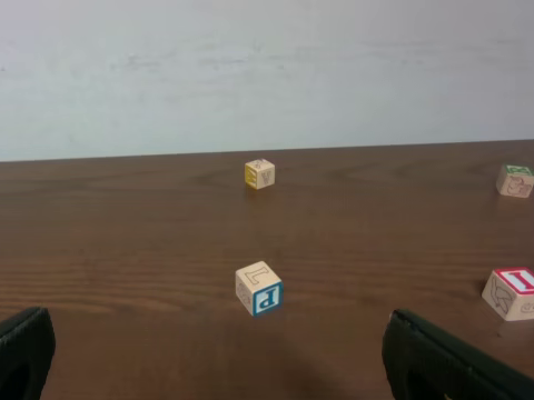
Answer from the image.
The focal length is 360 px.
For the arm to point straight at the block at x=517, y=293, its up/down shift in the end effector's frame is 11.7 cm down.
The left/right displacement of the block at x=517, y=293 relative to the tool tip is 23.7 cm right.
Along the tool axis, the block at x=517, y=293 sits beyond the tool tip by 14.9 cm.
